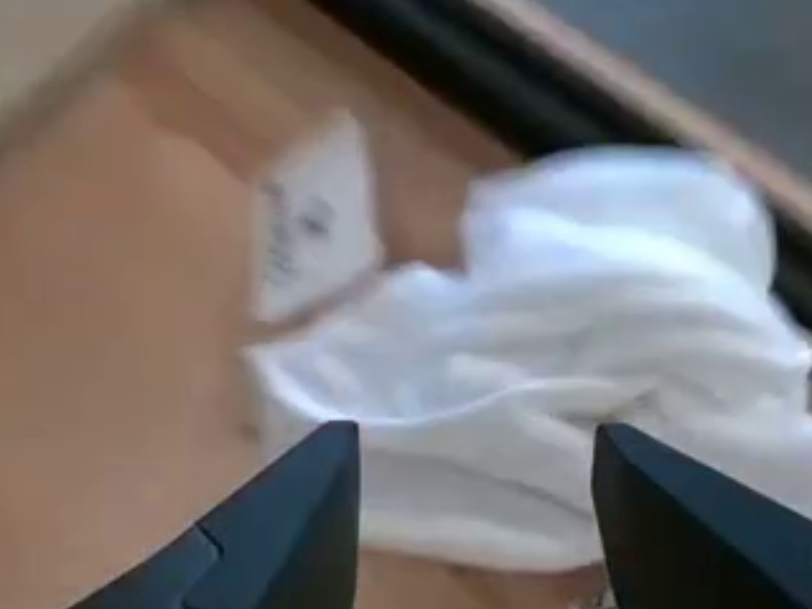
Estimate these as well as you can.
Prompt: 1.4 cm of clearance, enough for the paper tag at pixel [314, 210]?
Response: no

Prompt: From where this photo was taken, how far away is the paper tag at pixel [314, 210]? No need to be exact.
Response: 22 cm

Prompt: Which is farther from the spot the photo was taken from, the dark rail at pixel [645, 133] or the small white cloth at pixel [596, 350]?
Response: the dark rail

